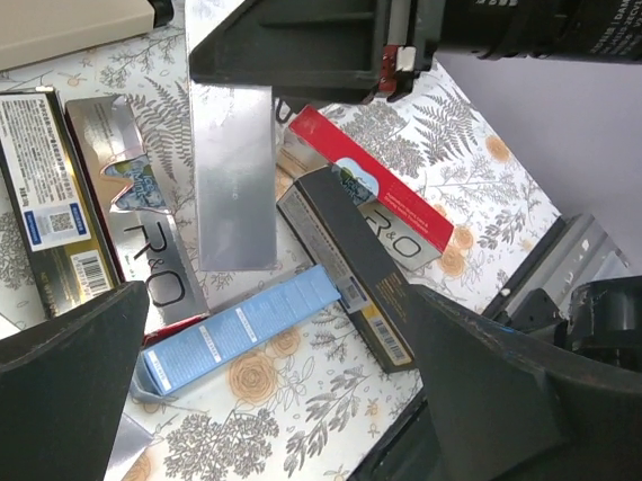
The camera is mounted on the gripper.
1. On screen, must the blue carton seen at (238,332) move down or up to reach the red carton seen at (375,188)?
Up
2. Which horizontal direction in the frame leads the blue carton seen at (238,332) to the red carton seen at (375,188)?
Right
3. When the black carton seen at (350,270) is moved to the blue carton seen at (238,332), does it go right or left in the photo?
Left
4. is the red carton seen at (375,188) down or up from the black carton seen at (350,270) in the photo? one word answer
Up
